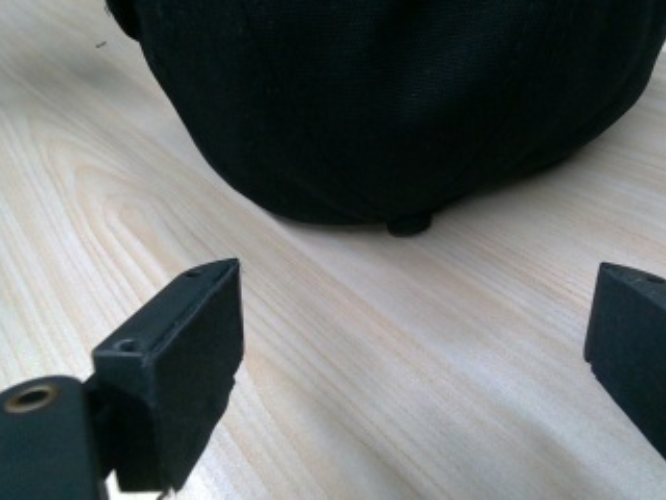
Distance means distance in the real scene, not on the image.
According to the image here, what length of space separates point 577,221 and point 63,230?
216 millimetres

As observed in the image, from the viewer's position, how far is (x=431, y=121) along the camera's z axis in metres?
0.118

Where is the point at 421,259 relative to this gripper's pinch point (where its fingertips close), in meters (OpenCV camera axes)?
(0.013, -0.003, 0.046)

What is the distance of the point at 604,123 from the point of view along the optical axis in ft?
0.489

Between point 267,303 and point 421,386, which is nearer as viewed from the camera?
point 421,386

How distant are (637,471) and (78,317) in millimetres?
186

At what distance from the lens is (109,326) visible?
17.0 cm

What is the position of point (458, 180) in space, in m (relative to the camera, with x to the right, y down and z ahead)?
(0.041, -0.022, 0.142)

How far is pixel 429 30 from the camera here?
10.7cm

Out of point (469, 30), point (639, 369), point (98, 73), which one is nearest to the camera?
point (639, 369)

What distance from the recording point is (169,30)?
0.127 meters

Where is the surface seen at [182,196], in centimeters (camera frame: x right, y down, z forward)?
(-6.7, -2.4, 21.0)

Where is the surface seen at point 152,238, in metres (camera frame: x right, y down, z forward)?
(-0.075, -0.005, 0.196)

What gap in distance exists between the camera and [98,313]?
17.5 cm

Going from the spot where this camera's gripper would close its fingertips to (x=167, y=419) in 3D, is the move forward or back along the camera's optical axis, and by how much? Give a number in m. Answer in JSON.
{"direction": "back", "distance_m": 0.046}

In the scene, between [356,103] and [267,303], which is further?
[267,303]

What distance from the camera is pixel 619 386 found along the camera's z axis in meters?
0.081

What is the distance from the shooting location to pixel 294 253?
6.80 inches

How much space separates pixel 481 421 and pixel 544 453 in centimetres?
1.7

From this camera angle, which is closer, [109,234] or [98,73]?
[109,234]

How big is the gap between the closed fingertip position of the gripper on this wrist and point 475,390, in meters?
0.042

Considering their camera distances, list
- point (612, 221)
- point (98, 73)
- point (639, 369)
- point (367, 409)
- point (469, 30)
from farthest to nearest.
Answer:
point (98, 73) > point (612, 221) > point (367, 409) > point (469, 30) > point (639, 369)

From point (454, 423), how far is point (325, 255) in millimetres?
75

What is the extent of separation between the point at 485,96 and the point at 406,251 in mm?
63

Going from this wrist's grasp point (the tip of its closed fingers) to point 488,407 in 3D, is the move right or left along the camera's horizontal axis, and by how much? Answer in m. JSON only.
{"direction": "right", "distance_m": 0.025}

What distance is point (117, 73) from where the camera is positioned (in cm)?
31.0

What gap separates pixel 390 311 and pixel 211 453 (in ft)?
0.220
